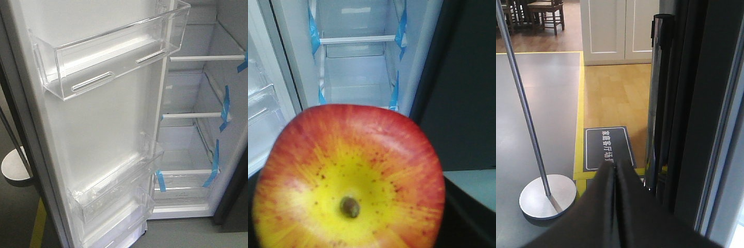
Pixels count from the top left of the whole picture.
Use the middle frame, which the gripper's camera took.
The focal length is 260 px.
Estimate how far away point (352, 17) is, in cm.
114.1
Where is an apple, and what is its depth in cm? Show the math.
Location: (349, 175)
Endpoints: (258, 179), (443, 179)
Span in the image = 443 - 258 = 185 px
Physical span ~ 6.2 cm
Depth = focal length * physical span / span in the image = 260 * 6.2 / 185 = 8.7 cm
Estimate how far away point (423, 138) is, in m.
0.093
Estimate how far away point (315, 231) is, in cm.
7.8
